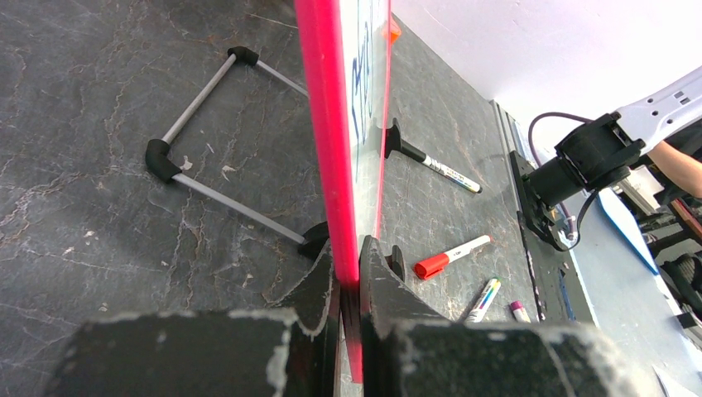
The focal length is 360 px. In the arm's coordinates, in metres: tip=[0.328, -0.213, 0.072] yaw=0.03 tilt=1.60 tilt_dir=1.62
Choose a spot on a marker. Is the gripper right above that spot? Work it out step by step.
Marker: at (427, 268)
Where the gripper would land: (279, 307)
Offset right in the image ≈ 0.115 m
Offset up in the image ≈ 0.061 m
Image right, in the arm's axes = (cos(yaw), sin(yaw)) = (cos(0.03), sin(0.03)) = (1.000, 0.030)
Image up, in the arm's axes = (-sin(yaw), cos(yaw)) = (-0.030, 1.000)
Move = offset right × image right + offset up × image up = 0.115 × (1.000, 0.030) + 0.061 × (-0.030, 1.000) = (0.113, 0.064) m
Goal = tip + move = (0.328, -0.213) + (0.113, 0.064) = (0.441, -0.149) m
Distance to move = √(0.113² + 0.064²) = 0.130 m
Lined up (within 0.02 m)? 0.130 ≥ 0.02, so no
